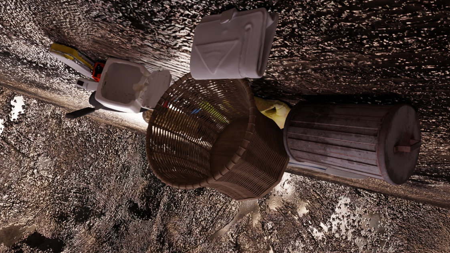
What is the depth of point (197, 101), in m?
0.868
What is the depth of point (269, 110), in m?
0.818
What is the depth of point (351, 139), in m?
0.579
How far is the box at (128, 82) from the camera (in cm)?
80.1
